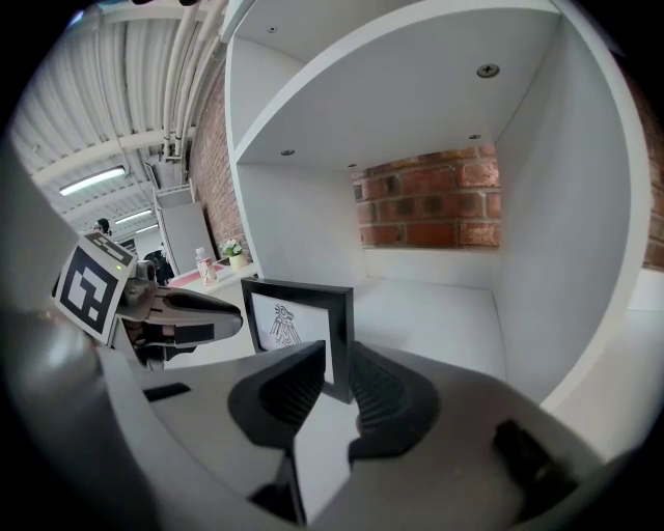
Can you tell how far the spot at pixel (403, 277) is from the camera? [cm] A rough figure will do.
about 31 centimetres
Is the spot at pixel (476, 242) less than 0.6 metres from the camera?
yes
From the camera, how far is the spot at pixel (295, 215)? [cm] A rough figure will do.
about 21 centimetres
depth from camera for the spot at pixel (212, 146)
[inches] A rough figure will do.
about 39 inches
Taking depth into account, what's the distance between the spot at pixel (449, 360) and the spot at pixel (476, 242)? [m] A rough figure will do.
about 0.27 metres
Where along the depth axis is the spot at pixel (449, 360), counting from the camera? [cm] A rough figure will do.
about 13 centimetres
